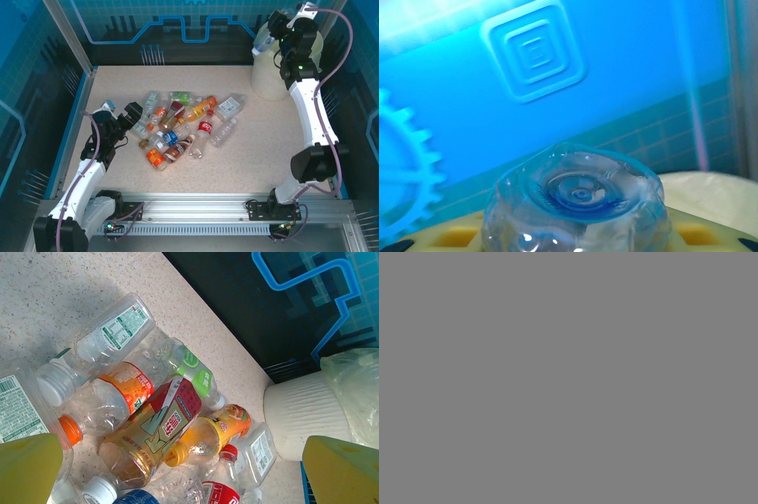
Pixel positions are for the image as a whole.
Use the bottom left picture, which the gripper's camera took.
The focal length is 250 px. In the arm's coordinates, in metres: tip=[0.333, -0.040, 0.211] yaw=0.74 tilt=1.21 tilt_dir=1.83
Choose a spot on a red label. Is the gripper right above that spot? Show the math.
Red label: pixel (153, 436)
Going straight down, the gripper lands at: (0, 470)
Offset right in the image ≈ 0.113 m
Offset up in the image ≈ 0.038 m
Image right, in the arm's axes = (cos(yaw), sin(yaw)) = (cos(0.74), sin(0.74)) = (0.738, 0.674)
Image up, in the arm's axes = (-sin(yaw), cos(yaw)) = (-0.674, 0.738)
Move = offset right × image right + offset up × image up = 0.113 × (0.738, 0.674) + 0.038 × (-0.674, 0.738) = (0.058, 0.104) m
Target = tip + move = (0.333, -0.040) + (0.058, 0.104) = (0.391, 0.064) m
Distance to move = √(0.058² + 0.104²) = 0.119 m
Lined up (within 0.02 m)? 0.119 ≥ 0.02, so no
